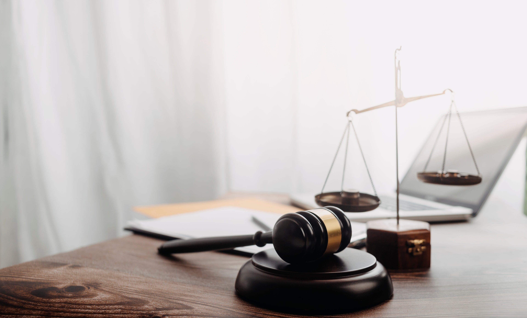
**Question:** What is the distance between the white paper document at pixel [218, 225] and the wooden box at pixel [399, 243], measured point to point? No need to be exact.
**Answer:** 0.24 m.

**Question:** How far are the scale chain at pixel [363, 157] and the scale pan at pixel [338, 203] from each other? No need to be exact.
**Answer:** 0.06 m.

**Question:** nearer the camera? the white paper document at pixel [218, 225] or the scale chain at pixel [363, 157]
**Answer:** The scale chain.

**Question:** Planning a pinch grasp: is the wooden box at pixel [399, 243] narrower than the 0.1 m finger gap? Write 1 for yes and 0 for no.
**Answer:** 1

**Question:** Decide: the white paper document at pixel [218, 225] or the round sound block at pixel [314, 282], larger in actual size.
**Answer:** The white paper document.

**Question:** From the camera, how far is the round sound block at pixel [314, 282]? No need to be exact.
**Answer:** 0.35 m.

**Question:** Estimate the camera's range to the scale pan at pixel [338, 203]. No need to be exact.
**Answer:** 0.43 m.

